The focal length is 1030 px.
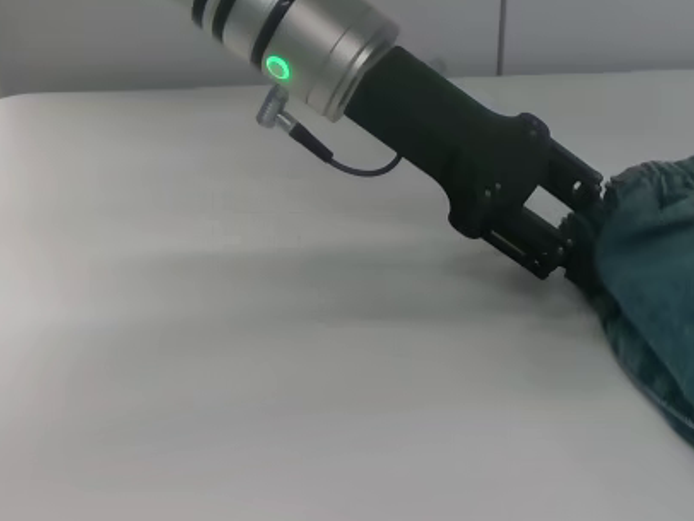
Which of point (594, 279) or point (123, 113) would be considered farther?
point (123, 113)

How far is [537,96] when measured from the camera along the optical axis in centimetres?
78.9

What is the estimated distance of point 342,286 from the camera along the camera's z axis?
0.509m

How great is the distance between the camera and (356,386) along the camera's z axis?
42.8cm

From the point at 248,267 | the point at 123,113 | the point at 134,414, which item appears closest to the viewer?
the point at 134,414

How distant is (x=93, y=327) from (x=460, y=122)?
0.189m

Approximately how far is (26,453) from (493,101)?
0.488m

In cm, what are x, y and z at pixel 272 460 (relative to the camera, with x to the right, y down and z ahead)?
(-2.7, 7.4, 38.5)

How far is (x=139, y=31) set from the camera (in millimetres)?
793

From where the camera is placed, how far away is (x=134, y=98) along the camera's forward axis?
792 millimetres

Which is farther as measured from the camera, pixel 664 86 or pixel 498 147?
pixel 664 86

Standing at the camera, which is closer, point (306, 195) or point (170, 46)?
point (306, 195)

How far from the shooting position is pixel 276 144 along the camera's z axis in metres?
0.696

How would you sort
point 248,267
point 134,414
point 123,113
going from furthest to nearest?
1. point 123,113
2. point 248,267
3. point 134,414

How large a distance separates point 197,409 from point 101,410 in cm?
3.7

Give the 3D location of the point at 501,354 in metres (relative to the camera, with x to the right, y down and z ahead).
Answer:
(0.067, 0.041, 0.448)

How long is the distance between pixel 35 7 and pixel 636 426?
1.866ft

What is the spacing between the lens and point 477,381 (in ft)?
1.405

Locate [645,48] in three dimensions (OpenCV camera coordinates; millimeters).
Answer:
(244, -174, 833)

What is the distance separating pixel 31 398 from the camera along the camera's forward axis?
42.6 cm

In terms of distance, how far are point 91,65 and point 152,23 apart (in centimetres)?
6.0

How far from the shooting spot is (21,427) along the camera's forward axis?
0.409m

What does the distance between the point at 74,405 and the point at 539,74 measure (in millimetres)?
538
